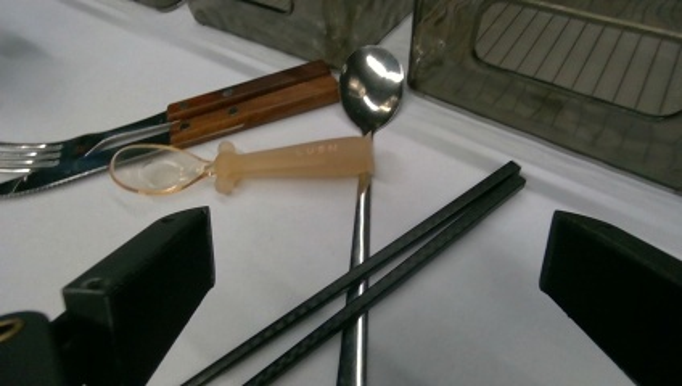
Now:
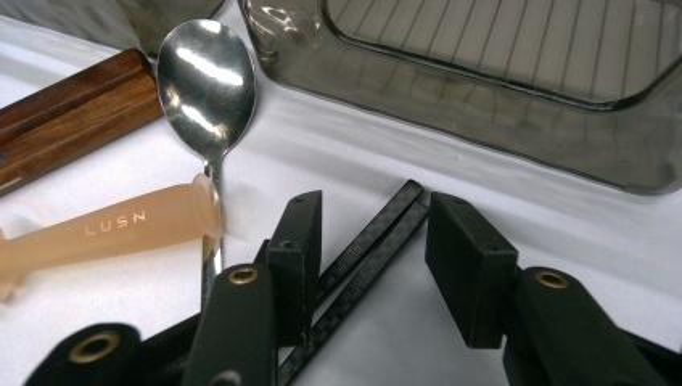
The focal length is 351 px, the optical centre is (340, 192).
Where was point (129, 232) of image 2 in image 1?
[321, 158]
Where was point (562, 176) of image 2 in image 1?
[626, 178]
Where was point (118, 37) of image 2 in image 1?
[311, 54]
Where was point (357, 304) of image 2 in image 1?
[464, 233]
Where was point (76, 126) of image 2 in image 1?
[284, 98]
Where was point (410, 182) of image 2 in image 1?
[510, 163]
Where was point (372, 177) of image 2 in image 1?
[479, 160]
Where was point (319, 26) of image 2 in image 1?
[464, 53]
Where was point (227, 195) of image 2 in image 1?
[375, 155]
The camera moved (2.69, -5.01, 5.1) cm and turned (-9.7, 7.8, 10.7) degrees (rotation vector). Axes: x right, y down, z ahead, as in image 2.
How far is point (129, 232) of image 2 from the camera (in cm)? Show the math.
Same point in image 1: (321, 158)
Lens distortion: small
Without the rotation = (321, 158) rotated by (9.7, -7.8, -10.7) degrees = (259, 104)
Parallax in x = 259 − 129 = 130 px
Pixels from centre = 259 − 340 = -81 px
Depth = (focal length × move right − pixels from centre × move ahead) / parallax = (351 × 2.69 − (-81) × 5.1) / 130 = (944.19 − (-413.1)) / 130 = 1357.29 / 130 = 10.4 cm
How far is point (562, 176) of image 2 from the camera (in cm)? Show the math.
Same point in image 1: (626, 178)
Lens distortion: small
Without the rotation = (626, 178) rotated by (9.7, -7.8, -10.7) degrees = (550, 76)
Parallax in y = 76 − 176 = -100 px
Pixels from centre = 76 − 192 = -116 px
Depth = (focal length × move down − pixels from centre × move ahead) / parallax = (351 × (-5.01) − (-116) × 5.1) / (-100) = (-1758.51 − (-591.6)) / (-100) = -1166.91 / (-100) = 11.7 cm
